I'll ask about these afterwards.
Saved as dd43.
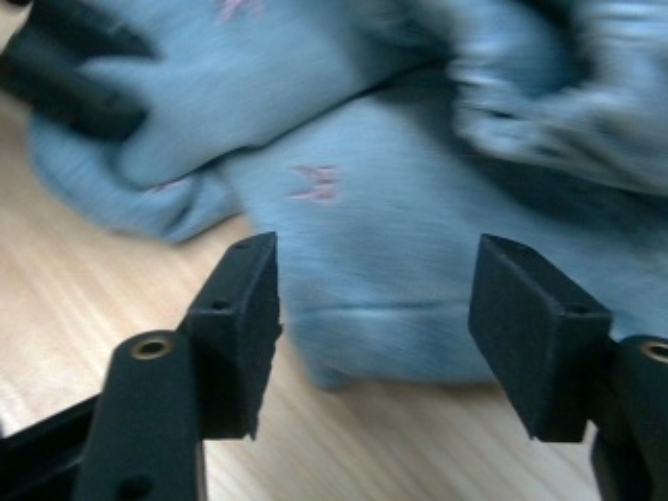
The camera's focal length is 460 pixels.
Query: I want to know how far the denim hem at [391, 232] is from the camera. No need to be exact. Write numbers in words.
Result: One hundred eighteen millimetres.
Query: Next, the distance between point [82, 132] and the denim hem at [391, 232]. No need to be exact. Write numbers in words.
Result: One hundred millimetres.
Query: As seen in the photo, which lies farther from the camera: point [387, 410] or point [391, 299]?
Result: Point [387, 410].
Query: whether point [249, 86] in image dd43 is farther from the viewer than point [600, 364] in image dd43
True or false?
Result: True.
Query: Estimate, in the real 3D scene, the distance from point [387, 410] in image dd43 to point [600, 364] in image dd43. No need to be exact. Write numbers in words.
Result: Seventy-five millimetres.
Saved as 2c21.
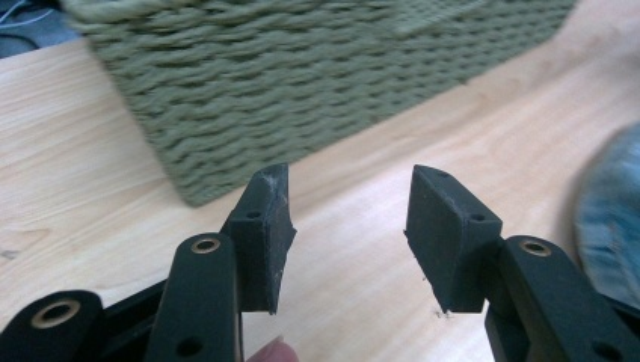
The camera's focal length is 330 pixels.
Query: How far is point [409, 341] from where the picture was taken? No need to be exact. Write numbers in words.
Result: One hundred sixty-six millimetres.
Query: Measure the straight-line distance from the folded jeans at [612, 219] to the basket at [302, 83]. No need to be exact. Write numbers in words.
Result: One hundred eighty-nine millimetres.
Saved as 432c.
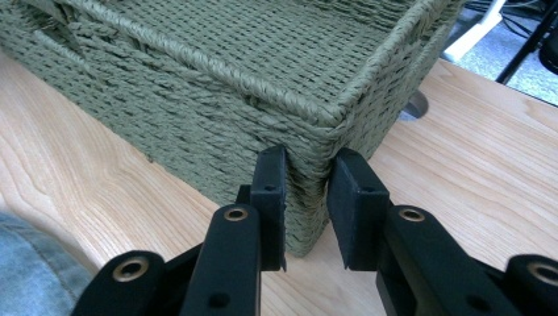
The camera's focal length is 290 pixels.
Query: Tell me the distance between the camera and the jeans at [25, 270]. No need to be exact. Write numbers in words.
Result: One hundred forty-three millimetres.
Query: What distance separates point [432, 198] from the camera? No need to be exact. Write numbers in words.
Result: One hundred ninety-seven millimetres.
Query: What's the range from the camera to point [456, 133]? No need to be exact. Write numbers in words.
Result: Two hundred thirty-one millimetres.
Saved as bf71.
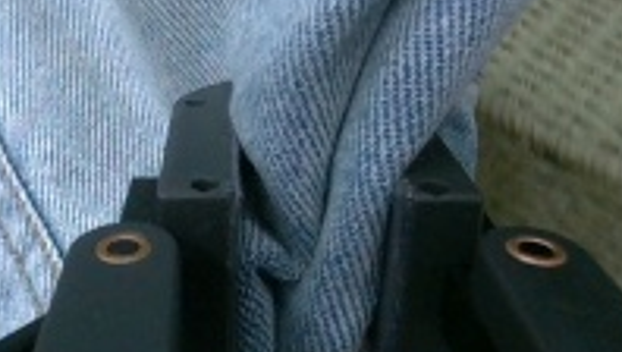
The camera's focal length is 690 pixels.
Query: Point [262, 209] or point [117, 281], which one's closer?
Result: Point [117, 281].
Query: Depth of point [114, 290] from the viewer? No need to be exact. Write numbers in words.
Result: Sixty-four millimetres.
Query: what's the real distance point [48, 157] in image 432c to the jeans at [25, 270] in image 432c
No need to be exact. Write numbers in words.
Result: One hundred twelve millimetres.
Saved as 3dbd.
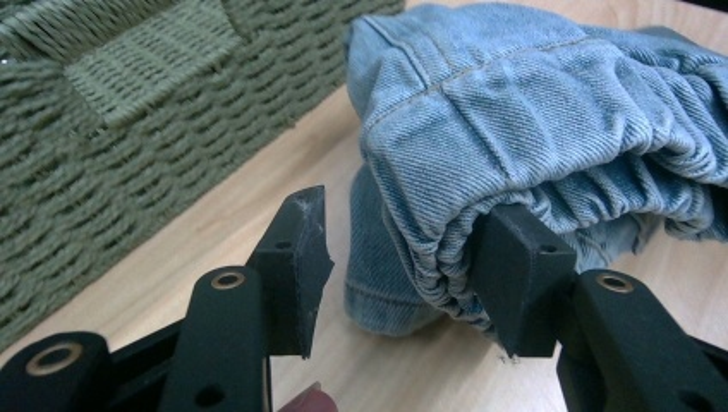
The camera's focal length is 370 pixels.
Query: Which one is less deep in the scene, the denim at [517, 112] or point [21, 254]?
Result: The denim at [517, 112].
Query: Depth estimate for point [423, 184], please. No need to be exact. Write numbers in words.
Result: Ninety millimetres.
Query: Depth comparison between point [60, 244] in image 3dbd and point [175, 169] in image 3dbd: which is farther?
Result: Point [175, 169] in image 3dbd.
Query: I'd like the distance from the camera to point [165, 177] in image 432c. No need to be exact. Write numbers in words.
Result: Two hundred ten millimetres.
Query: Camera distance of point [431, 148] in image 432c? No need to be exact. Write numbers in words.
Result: Two hundred twenty-three millimetres.
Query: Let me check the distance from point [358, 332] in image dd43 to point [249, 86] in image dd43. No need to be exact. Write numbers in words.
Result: Ninety-one millimetres.
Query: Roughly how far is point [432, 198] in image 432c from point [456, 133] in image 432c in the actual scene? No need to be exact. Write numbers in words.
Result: Seventy millimetres.
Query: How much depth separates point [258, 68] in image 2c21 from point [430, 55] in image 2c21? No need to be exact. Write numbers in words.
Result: Sixty-eight millimetres.
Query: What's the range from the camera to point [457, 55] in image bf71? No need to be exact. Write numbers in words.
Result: Eighty-two millimetres.
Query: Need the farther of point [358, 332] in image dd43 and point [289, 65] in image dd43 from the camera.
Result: Point [289, 65] in image dd43.
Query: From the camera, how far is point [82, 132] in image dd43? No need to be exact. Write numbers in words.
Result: One hundred thirty-nine millimetres.
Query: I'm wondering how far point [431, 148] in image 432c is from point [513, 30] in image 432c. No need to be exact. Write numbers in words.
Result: One thousand six hundred eighty millimetres.
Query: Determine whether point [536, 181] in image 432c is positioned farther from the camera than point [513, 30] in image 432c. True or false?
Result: False.
